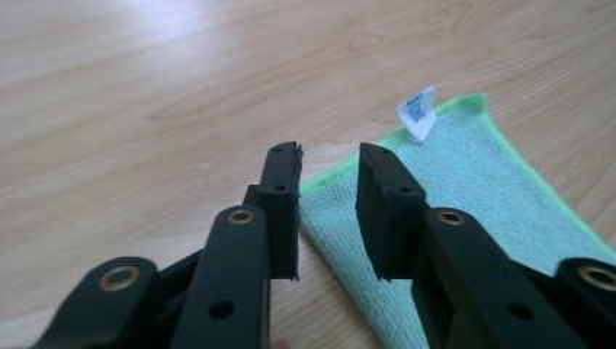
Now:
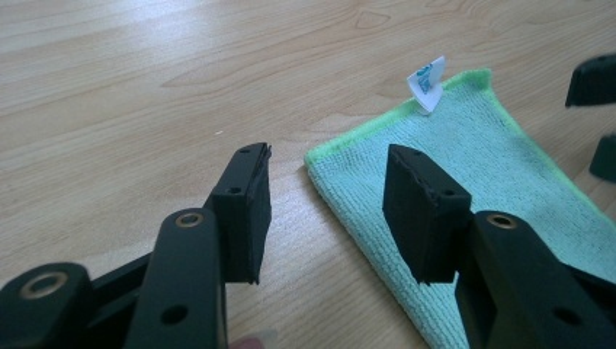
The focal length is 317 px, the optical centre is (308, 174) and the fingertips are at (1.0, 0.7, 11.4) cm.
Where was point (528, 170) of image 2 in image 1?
[526, 200]
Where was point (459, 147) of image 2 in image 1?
[453, 177]
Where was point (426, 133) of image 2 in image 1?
[417, 163]
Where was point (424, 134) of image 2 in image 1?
[416, 164]
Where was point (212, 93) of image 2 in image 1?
[199, 124]
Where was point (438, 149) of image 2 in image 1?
[430, 180]
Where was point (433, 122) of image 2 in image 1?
[425, 151]
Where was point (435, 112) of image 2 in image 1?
[427, 140]
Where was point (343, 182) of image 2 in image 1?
[329, 219]
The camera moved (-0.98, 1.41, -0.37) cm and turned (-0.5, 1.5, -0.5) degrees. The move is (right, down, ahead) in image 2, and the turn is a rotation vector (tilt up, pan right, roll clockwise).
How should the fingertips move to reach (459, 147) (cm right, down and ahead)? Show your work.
Same point in image 1: (453, 177)
Lens distortion: small
With the camera's turn undone = (453, 177) rotated by (0.5, -1.5, 0.5) degrees = (443, 175)
Shift in y = 175 - 147 = 28 px
Pixels from centre = 175 - 174 = 1 px
Depth = (focal length * move down - pixels from centre * move ahead) / shift = (317 * 1.41 - 1 * (-0.37)) / 28 = (446.97 - (-0.37)) / 28 = 447.34 / 28 = 16.0 cm
Right of the camera = (x - centre x) * depth / focal length = (459 - 308) * 16.0 / 317 = 7.6 cm
Down from the camera = (y - centre y) * depth / focal length = (147 - 174) * 16.0 / 317 = -1.4 cm
Offset = (right, down, depth) - fingertips = (7.6, -1.4, 16.0) - (1.0, 0.7, 11.4) = (6.6, -2.1, 4.6) cm
If I closed now, would that point be between the fingertips? no
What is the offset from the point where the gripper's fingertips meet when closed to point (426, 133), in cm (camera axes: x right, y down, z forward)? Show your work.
Same point in image 1: (417, 163)
Lens distortion: small
With the camera's turn undone = (417, 163) rotated by (0.5, -1.5, 0.5) degrees = (408, 161)
Shift in y = 161 - 133 = 28 px
Pixels from centre = 161 - 174 = -13 px
Depth = (focal length * move down - pixels from centre * move ahead) / shift = (317 * 1.41 - (-13) * (-0.37)) / 28 = (446.97 - 4.81) / 28 = 442.16 / 28 = 15.8 cm
Right of the camera = (x - centre x) * depth / focal length = (426 - 308) * 15.8 / 317 = 5.9 cm
Down from the camera = (y - centre y) * depth / focal length = (133 - 174) * 15.8 / 317 = -2.0 cm
Offset = (right, down, depth) - fingertips = (5.9, -2.0, 15.8) - (1.0, 0.7, 11.4) = (4.9, -2.7, 4.4) cm
If I closed now, would that point be between the fingertips? no
